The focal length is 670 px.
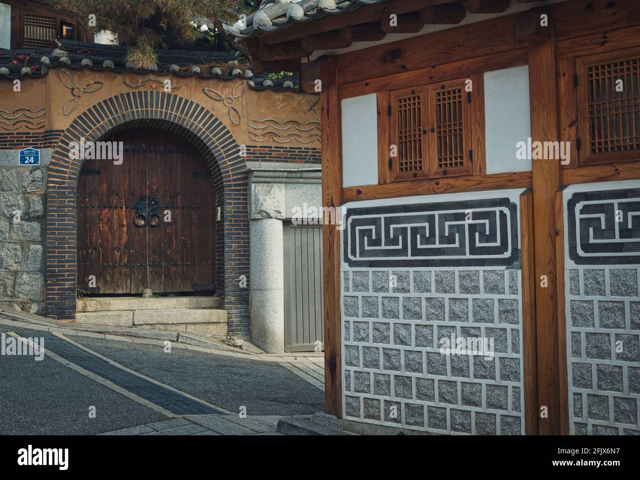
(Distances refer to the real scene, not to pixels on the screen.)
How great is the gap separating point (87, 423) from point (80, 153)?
6.33 metres

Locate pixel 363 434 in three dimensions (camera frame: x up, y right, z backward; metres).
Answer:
(-1.61, 0.36, -5.50)

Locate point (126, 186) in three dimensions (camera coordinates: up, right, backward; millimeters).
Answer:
(958, -3432, -11806)

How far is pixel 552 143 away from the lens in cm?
466

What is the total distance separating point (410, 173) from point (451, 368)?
156 centimetres

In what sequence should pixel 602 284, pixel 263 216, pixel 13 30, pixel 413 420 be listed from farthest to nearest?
pixel 13 30 → pixel 263 216 → pixel 413 420 → pixel 602 284

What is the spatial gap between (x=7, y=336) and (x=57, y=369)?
64.0 inches

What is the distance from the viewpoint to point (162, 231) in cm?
1193

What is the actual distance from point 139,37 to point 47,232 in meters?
3.66

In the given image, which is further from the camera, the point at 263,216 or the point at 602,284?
the point at 263,216

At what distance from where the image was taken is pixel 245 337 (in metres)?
11.5

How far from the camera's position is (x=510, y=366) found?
4764 mm

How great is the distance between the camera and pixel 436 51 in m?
5.26

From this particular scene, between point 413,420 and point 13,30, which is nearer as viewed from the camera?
point 413,420

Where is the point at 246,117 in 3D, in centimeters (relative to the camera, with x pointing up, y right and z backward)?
(215, -129, -1171)

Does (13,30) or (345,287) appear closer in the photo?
(345,287)

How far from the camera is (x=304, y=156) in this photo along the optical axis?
1183 centimetres

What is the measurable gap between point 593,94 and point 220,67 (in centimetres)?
823

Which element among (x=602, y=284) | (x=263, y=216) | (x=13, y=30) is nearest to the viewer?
(x=602, y=284)

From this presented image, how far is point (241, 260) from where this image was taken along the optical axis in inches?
454

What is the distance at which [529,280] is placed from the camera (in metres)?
4.71

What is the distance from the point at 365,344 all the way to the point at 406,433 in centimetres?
77

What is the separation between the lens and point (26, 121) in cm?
1098
